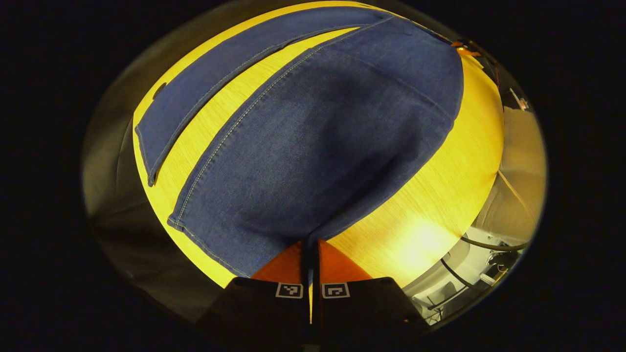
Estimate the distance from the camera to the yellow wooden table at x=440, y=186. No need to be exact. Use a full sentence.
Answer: The depth of the yellow wooden table at x=440, y=186 is 5 inches.
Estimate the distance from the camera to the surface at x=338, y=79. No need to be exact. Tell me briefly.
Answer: The depth of the surface at x=338, y=79 is 5 inches.
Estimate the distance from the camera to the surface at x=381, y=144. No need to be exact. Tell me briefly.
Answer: The depth of the surface at x=381, y=144 is 5 inches.
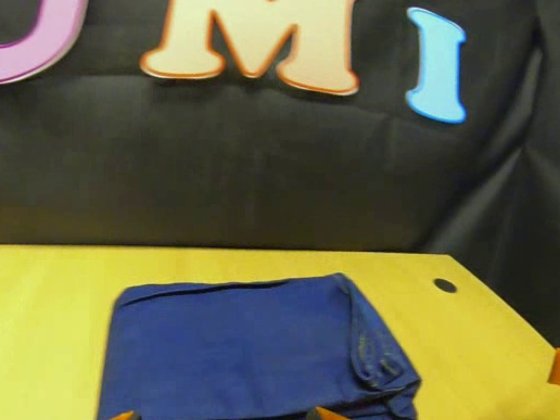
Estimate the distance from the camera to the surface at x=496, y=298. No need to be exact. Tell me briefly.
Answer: The depth of the surface at x=496, y=298 is 25 inches.
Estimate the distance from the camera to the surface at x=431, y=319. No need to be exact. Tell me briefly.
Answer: The depth of the surface at x=431, y=319 is 21 inches.
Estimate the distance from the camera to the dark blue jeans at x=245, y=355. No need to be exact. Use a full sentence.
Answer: The depth of the dark blue jeans at x=245, y=355 is 13 inches.
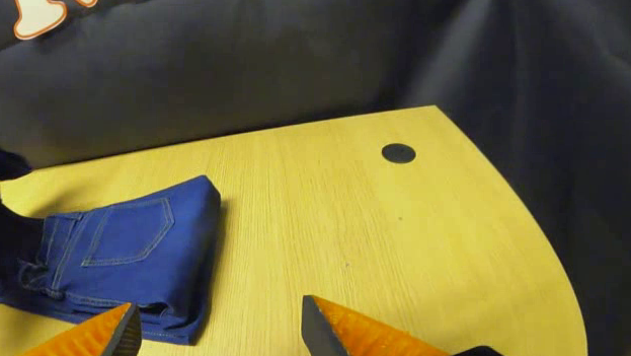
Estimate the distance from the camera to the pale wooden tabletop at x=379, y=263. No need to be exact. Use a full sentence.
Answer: The depth of the pale wooden tabletop at x=379, y=263 is 14 inches.
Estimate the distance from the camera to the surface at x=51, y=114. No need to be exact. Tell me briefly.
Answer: The depth of the surface at x=51, y=114 is 18 inches.
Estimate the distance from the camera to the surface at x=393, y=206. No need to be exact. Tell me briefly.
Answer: The depth of the surface at x=393, y=206 is 17 inches.
